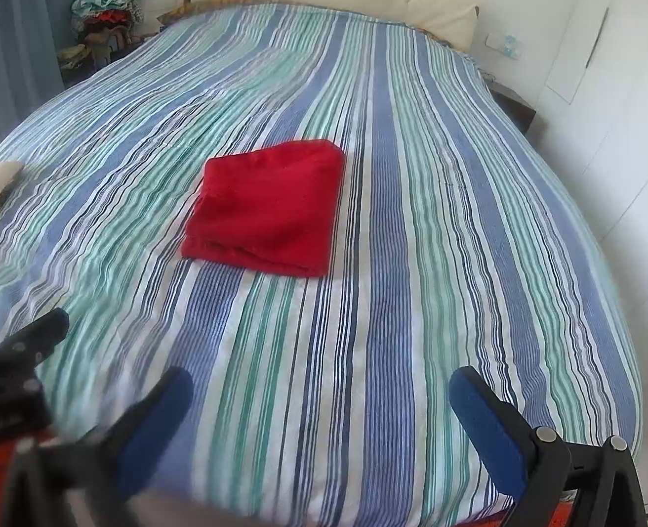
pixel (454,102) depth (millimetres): 866
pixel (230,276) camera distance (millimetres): 324
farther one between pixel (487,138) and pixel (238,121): pixel (487,138)
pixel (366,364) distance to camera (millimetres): 295
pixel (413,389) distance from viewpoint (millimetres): 281
